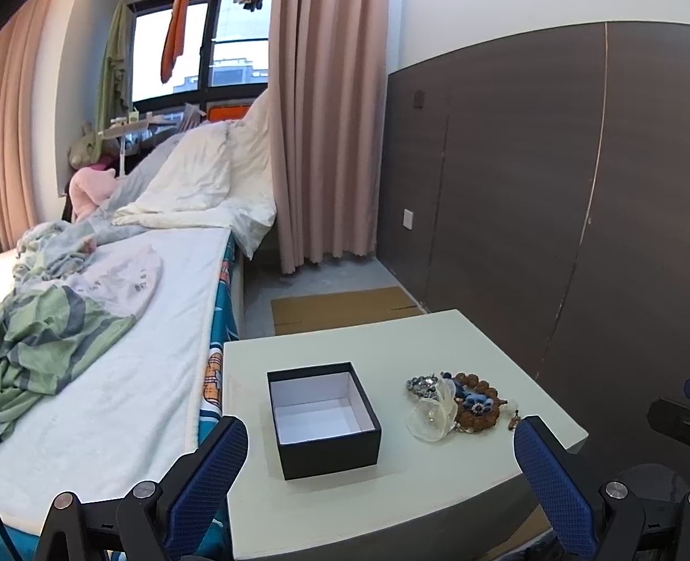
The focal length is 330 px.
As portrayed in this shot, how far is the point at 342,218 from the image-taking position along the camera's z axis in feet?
6.34

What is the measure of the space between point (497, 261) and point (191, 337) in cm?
92.4

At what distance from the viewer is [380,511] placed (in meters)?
0.26

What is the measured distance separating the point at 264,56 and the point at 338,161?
155.4cm

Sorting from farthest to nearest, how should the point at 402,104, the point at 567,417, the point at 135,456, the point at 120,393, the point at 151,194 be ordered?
the point at 402,104 > the point at 151,194 > the point at 120,393 > the point at 567,417 > the point at 135,456

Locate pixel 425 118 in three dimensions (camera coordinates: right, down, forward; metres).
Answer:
(0.351, -0.766, 1.393)

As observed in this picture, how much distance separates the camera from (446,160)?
1275mm

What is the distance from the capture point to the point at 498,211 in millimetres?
993

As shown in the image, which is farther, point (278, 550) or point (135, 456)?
point (135, 456)

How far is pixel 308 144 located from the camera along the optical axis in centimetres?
168.4

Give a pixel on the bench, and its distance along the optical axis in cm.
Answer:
(376, 492), 28.6 cm

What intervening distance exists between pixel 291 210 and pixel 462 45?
1.16m

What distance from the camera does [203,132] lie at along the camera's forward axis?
5.669 feet

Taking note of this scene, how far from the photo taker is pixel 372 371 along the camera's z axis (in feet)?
1.55

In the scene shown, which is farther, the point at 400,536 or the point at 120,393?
the point at 120,393

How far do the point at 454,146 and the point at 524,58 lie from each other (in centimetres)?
49.1

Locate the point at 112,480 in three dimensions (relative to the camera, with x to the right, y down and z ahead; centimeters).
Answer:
(-27.7, 21.2, 26.1)

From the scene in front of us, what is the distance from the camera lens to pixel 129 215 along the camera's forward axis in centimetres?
127.8
